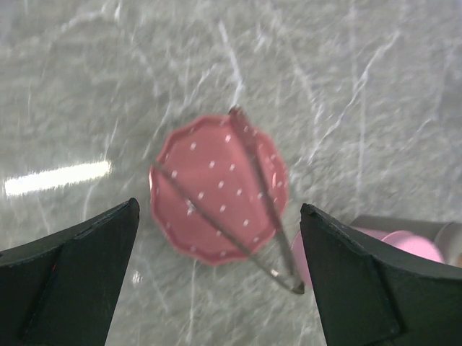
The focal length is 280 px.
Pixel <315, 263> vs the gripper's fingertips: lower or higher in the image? lower
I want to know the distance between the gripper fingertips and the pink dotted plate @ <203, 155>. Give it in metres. 0.233
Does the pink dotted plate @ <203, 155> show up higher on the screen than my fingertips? yes
